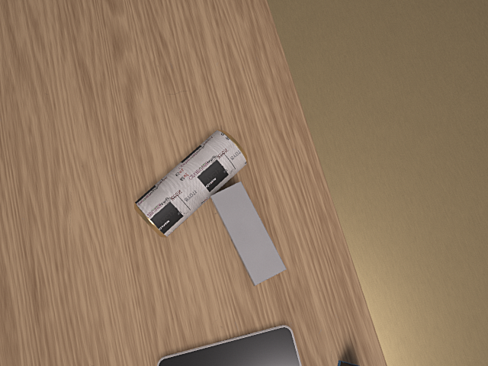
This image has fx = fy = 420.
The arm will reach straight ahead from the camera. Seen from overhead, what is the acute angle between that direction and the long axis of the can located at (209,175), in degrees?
46 deg

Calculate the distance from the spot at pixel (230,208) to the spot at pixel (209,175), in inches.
1.8 inches

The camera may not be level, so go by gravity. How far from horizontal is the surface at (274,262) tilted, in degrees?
0 deg

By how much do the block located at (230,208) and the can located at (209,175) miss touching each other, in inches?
0.2 inches

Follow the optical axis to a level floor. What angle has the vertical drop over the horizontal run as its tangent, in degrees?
75 deg

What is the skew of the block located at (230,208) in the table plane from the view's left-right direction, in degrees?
63 deg

